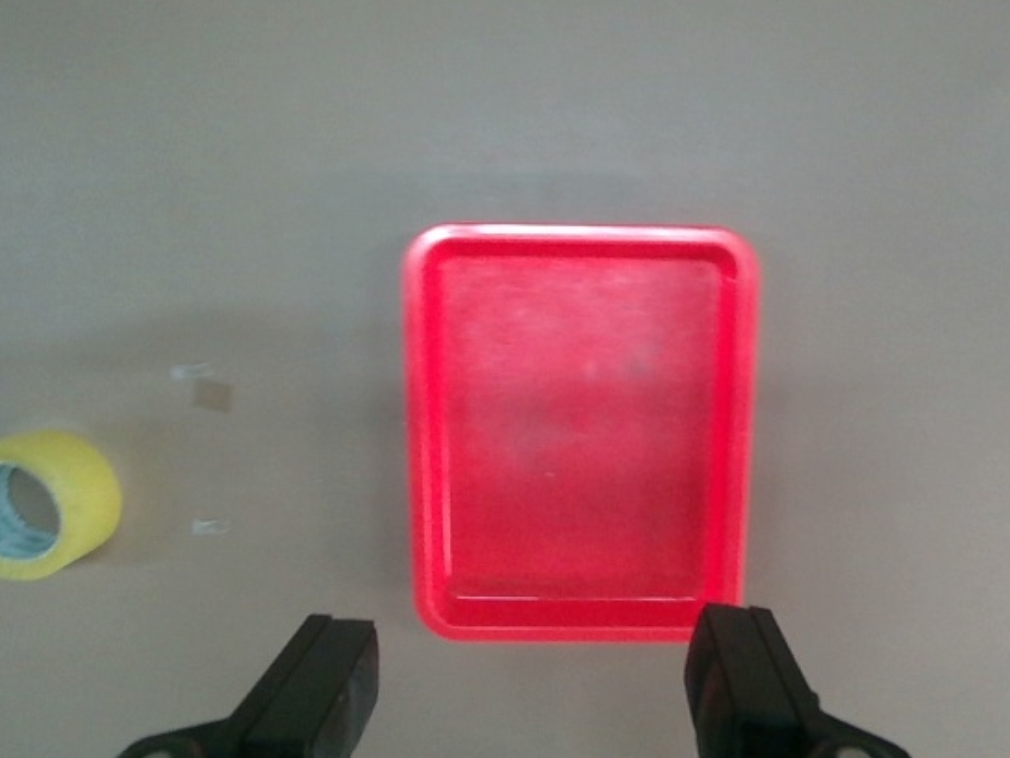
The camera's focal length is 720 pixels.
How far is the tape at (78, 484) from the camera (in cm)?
57.5
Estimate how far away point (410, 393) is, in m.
0.552
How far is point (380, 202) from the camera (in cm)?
55.0
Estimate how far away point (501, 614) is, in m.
0.596
